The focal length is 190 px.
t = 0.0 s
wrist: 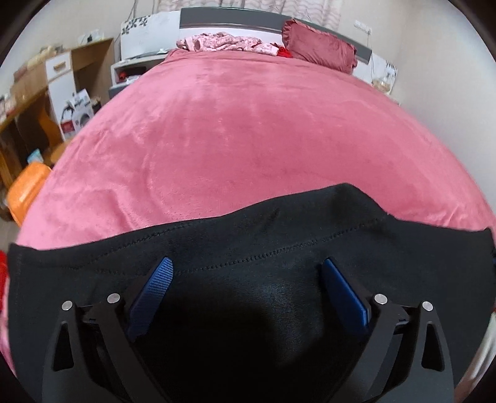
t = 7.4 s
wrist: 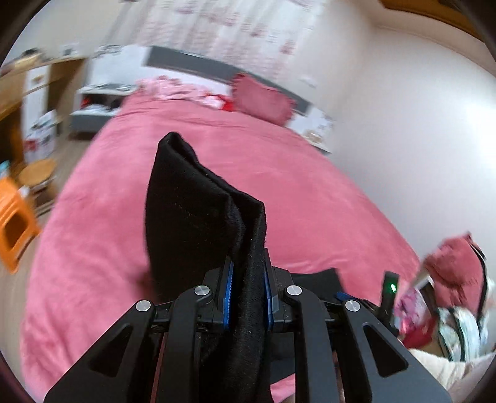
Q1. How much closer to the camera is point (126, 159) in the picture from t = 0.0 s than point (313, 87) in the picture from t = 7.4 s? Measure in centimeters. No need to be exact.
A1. 167

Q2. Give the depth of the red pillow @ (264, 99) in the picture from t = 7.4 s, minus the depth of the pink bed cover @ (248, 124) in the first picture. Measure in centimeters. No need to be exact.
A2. 141

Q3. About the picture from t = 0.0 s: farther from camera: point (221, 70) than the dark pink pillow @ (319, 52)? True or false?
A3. false

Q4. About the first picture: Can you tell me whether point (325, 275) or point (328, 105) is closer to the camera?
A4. point (325, 275)

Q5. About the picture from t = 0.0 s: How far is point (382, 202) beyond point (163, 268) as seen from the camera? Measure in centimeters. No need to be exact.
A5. 8

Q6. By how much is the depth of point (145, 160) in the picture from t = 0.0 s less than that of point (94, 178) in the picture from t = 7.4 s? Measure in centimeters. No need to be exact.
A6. 20

